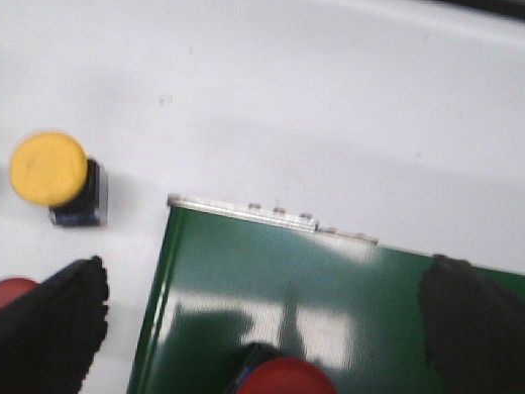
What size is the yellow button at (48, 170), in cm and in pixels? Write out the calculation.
True size ≈ 3.7 cm
Edge pixels: (48, 132), (48, 205)
Apparent size = 205 − 132 = 73 px
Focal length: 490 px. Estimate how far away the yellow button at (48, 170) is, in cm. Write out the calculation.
Distance = focal length × true size / apparent size = 490 × 3.7 / 73 = 24.8 cm
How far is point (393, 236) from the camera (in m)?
0.332
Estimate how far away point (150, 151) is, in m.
0.332
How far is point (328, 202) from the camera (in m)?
0.333
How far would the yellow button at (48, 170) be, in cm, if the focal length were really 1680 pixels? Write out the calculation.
Distance = focal length × true size / apparent size = 1680 × 3.7 / 73 = 85.2 cm
